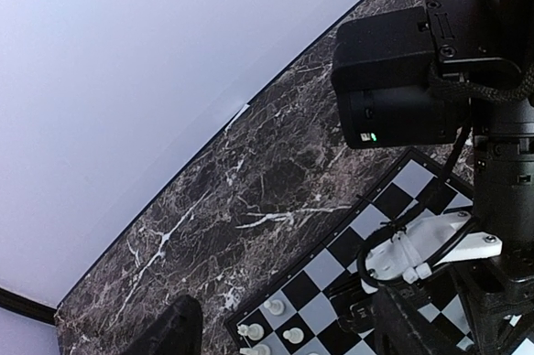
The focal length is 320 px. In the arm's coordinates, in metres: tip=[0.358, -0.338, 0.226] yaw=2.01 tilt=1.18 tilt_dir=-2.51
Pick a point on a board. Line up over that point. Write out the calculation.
Board: pixel (324, 269)
Spot straight below the gripper: (350, 328)
Offset right in the picture ~ -0.052 m
Offset up in the picture ~ 0.076 m
Picture right, in the arm's axes = (cos(yaw), sin(yaw)) = (cos(2.01), sin(2.01)) = (-0.425, 0.905)
Picture up, in the arm's axes = (-sin(yaw), cos(yaw)) = (-0.905, -0.425)
Move = offset right * picture right + offset up * picture up = -0.052 * (-0.425, 0.905) + 0.076 * (-0.905, -0.425) = (-0.047, -0.079) m
Goal = tip + move = (0.358, -0.338) + (-0.047, -0.079) = (0.311, -0.417) m
Distance to move = sqrt((-0.047)**2 + (-0.079)**2) = 0.092 m
Lined up already (within 0.02 m)? 0.092 >= 0.02, so no
